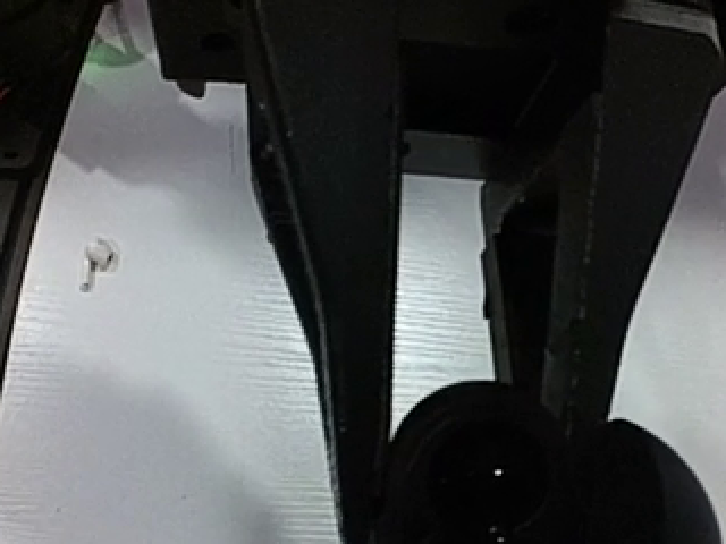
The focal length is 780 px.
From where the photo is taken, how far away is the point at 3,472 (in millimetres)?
406

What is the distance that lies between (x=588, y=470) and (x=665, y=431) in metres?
0.420

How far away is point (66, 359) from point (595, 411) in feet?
1.313

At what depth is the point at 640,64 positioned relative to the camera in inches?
4.07

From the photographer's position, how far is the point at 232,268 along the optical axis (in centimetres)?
47.9

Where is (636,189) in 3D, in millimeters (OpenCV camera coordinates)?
(38, -12, 104)

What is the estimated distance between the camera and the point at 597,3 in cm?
10.6

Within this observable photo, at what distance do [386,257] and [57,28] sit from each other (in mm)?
498

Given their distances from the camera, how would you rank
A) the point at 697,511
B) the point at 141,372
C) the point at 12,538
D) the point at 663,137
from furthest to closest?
the point at 141,372 → the point at 12,538 → the point at 663,137 → the point at 697,511

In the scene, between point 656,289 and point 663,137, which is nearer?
point 663,137

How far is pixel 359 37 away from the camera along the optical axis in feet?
0.324

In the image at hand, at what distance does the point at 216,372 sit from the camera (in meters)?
0.448

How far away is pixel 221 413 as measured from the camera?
0.437m

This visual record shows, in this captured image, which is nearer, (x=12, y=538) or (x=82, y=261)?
(x=12, y=538)

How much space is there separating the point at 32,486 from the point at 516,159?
1.231 ft

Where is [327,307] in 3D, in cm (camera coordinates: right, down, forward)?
(-0.5, 0.5, 10.0)

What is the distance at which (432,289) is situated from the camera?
0.488m

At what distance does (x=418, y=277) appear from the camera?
491 millimetres

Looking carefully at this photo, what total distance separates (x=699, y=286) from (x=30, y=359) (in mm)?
448

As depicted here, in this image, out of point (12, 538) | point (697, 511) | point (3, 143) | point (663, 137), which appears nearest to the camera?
point (697, 511)

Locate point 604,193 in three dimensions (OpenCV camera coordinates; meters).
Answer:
(0.033, -0.011, 0.103)

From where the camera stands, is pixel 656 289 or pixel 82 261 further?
pixel 656 289
